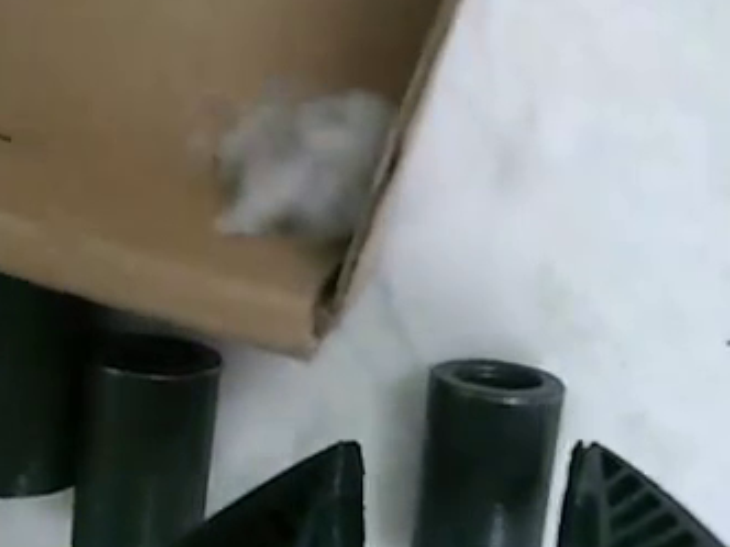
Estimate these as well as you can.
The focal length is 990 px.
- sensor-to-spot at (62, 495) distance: 14.2 cm
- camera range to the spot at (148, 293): 9.3 cm
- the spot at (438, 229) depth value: 12.7 cm
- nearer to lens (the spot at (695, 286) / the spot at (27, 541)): the spot at (695, 286)
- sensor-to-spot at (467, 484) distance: 11.8 cm
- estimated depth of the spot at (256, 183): 11.5 cm
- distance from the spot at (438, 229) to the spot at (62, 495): 6.6 cm
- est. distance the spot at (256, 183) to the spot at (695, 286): 5.6 cm
